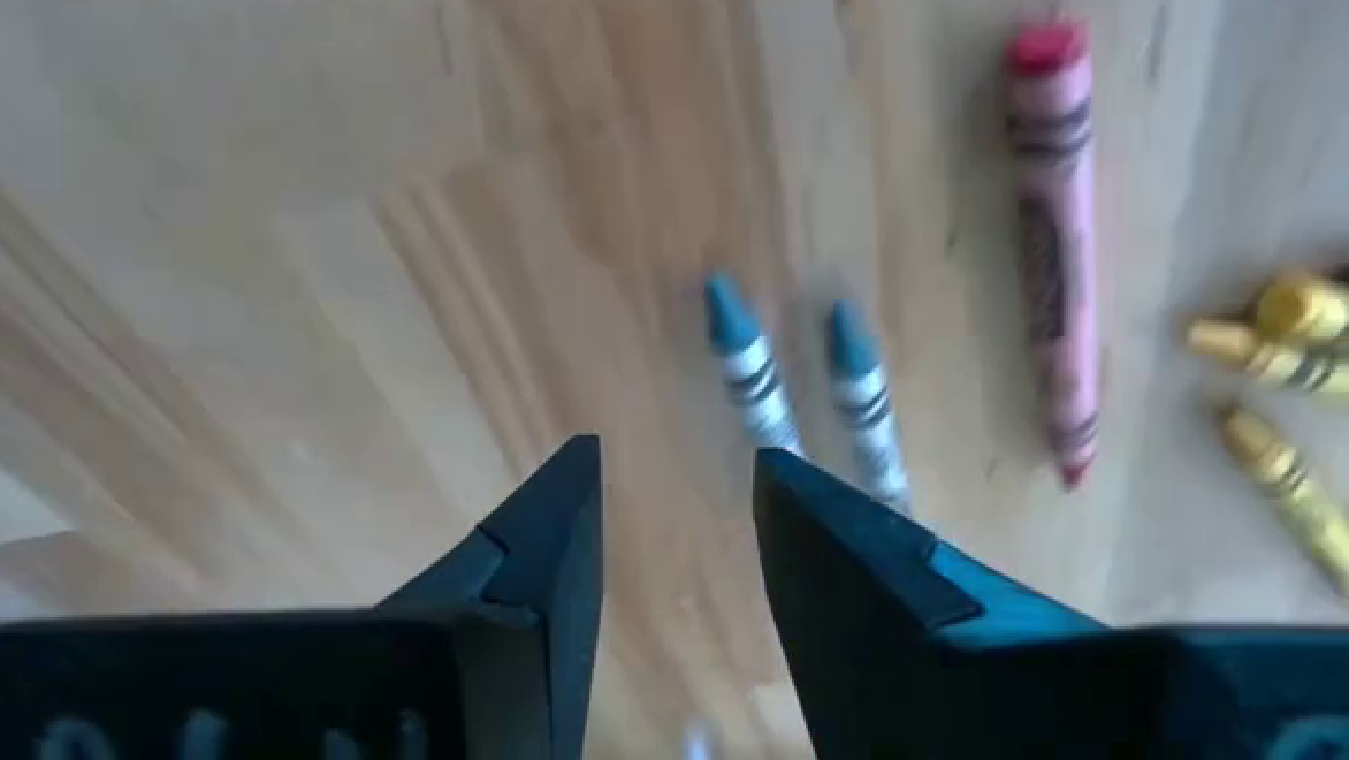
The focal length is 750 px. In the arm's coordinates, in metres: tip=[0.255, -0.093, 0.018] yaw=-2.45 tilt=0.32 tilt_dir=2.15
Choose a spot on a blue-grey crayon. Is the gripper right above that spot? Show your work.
Blue-grey crayon: pixel (747, 360)
Spot straight below the gripper: (692, 353)
Gap right in the image ≈ 0.010 m
Gap up in the image ≈ 0.001 m
Image right, in the arm's axes = (cos(yaw), sin(yaw)) = (cos(-2.45), sin(-2.45)) = (-0.770, -0.638)
Image up, in the arm's axes = (-sin(yaw), cos(yaw)) = (0.638, -0.770)
Move = gap right · image right + gap up · image up = 0.010 · (-0.770, -0.638) + 0.001 · (0.638, -0.770) = (-0.007, -0.007) m
Target = tip + move = (0.255, -0.093) + (-0.007, -0.007) = (0.248, -0.100) m
Distance to move = √((-0.007)² + (-0.007)²) = 0.010 m
Lined up (within 0.02 m)? 0.010 < 0.02, so yes
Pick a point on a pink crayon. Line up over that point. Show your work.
Pink crayon: pixel (1050, 77)
Spot straight below the gripper: (692, 353)
Gap right in the image ≈ 0.044 m
Gap up in the image ≈ 0.050 m
Image right, in the arm's axes = (cos(yaw), sin(yaw)) = (cos(-2.45), sin(-2.45)) = (-0.770, -0.638)
Image up, in the arm's axes = (-sin(yaw), cos(yaw)) = (0.638, -0.770)
Move = gap right · image right + gap up · image up = 0.044 · (-0.770, -0.638) + 0.050 · (0.638, -0.770) = (-0.002, -0.067) m
Target = tip + move = (0.255, -0.093) + (-0.002, -0.067) = (0.253, -0.160) m
Distance to move = √((-0.002)² + (-0.067)²) = 0.067 m
Lined up to begin with (within 0.02 m)? 0.067 ≥ 0.02, so no
